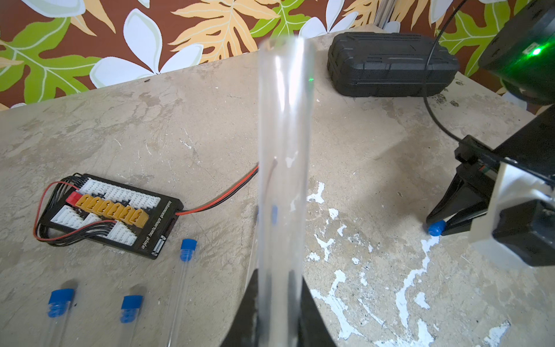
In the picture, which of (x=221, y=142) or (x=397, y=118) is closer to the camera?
(x=221, y=142)

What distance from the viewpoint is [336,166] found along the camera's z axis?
1.029 ft

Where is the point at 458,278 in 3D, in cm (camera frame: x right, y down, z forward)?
(21.9, 12.1, 23.4)

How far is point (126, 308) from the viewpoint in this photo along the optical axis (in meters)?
0.19

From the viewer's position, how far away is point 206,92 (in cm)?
39.4

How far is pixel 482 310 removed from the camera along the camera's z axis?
0.22 meters

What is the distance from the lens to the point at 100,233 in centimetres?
21.4

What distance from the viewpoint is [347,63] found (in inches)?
14.64

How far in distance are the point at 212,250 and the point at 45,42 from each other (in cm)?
42.4

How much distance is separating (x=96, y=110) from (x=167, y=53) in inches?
6.94

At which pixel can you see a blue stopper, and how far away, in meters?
(60,302), 0.186 meters

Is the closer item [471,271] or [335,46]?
[471,271]

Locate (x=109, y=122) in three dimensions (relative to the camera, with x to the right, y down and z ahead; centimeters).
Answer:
(-28.6, -7.8, 33.3)

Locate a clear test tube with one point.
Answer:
(284,150)

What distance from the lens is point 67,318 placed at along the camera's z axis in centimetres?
18.9

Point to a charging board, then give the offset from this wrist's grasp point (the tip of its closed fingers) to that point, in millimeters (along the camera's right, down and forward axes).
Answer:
(111, 215), offset (-188, -3, 126)

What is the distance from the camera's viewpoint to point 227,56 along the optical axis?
491 mm

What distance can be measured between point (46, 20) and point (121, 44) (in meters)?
0.09

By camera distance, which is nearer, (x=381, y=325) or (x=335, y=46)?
(x=381, y=325)

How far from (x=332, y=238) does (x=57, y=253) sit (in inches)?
12.62
